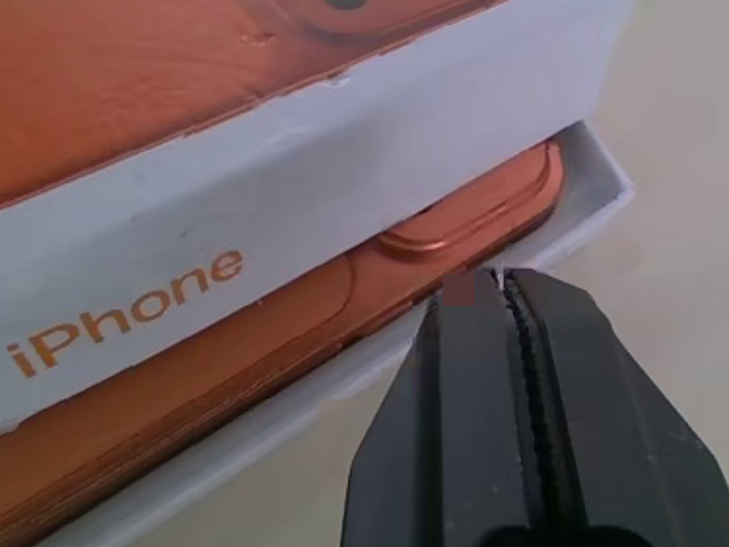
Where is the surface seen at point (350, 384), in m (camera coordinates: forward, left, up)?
(0.133, 0.002, -0.019)

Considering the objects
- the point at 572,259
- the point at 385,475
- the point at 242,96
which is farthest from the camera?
the point at 572,259

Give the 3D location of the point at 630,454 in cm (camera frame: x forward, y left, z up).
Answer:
(6.3, -2.2, -1.5)

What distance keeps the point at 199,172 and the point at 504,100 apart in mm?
55

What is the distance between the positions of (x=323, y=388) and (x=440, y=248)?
3.1 centimetres

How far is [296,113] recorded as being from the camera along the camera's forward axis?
105 mm

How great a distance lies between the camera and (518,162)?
14.4cm

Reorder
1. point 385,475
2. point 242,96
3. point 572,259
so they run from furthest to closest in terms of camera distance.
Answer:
1. point 572,259
2. point 242,96
3. point 385,475

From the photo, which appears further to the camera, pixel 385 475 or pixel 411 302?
pixel 411 302

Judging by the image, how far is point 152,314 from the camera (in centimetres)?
10.8

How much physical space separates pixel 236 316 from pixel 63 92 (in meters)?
0.040

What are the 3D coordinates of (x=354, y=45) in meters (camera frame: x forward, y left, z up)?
(0.116, 0.001, 0.035)

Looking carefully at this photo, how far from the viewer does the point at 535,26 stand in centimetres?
12.2

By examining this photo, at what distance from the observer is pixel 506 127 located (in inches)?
5.24

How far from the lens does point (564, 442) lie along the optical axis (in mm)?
64

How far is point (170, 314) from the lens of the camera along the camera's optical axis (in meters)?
0.109

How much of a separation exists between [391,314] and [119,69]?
5.9cm

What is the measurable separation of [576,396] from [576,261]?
9.4 cm

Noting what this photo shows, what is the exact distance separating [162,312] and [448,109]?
0.052 m

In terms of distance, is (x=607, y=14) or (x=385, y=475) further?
(x=607, y=14)

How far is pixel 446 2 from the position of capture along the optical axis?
0.123 metres

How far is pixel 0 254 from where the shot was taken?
0.093 metres
